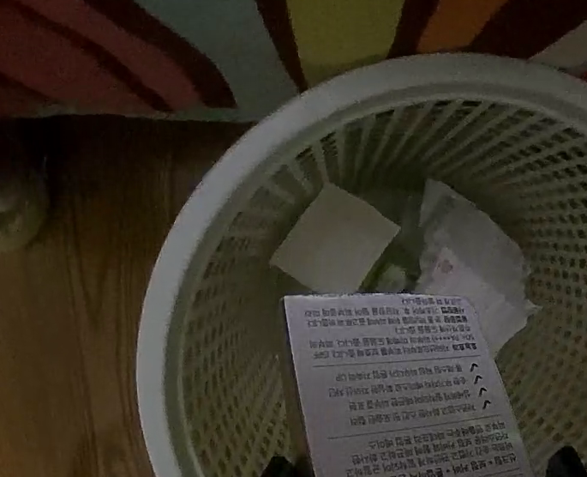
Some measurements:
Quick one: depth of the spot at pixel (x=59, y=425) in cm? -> 42.2
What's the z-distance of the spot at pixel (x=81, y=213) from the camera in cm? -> 41.0
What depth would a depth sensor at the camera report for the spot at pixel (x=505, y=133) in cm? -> 21.6
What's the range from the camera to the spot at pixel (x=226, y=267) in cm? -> 22.0
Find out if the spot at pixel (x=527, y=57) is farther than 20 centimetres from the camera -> No.
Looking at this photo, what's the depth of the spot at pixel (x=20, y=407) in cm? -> 42.2
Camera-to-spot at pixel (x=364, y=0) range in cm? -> 12.8
